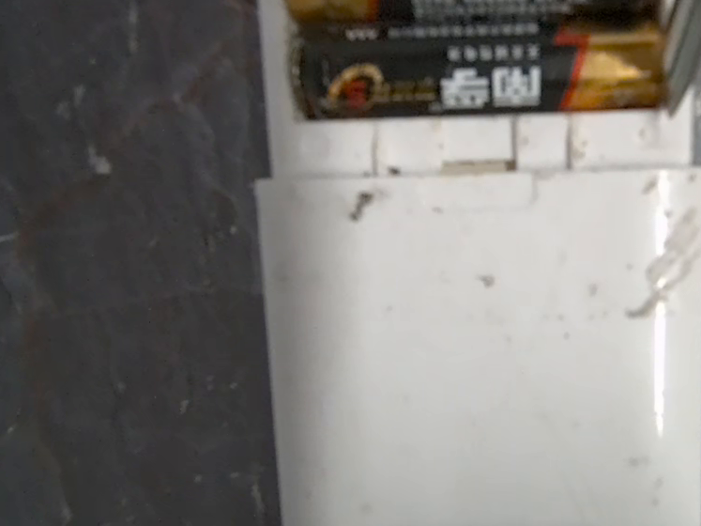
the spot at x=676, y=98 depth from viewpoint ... 6.8 centimeters
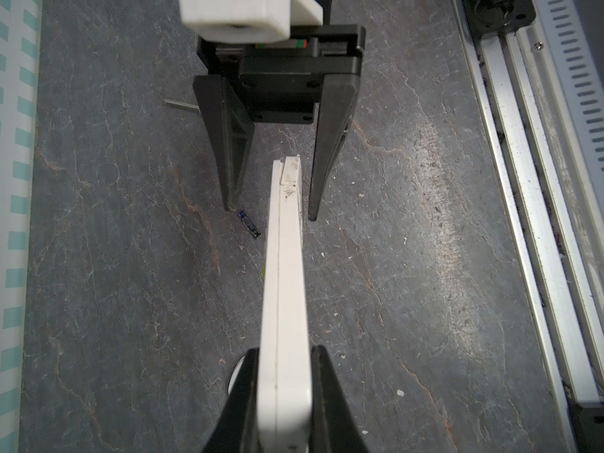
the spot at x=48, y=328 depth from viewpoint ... 37.1 centimeters
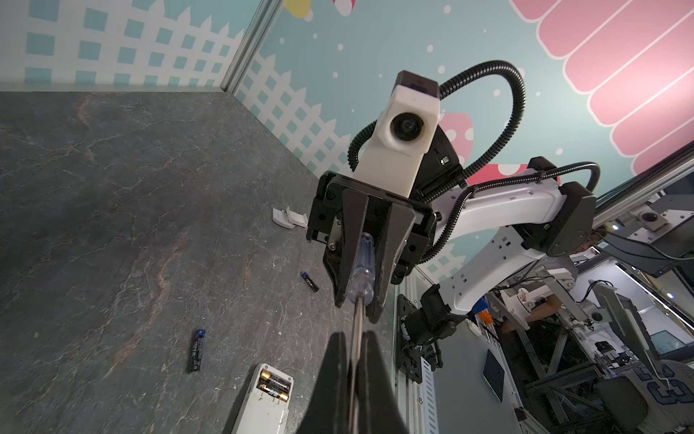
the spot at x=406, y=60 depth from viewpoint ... 64.0 centimeters
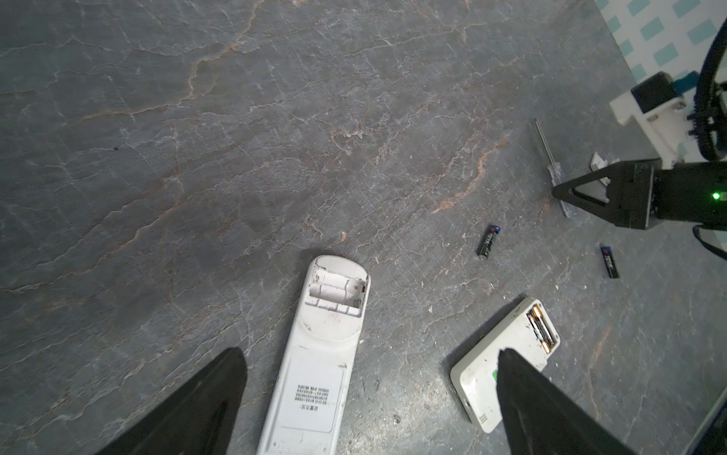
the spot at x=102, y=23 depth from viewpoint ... 22.0 centimeters
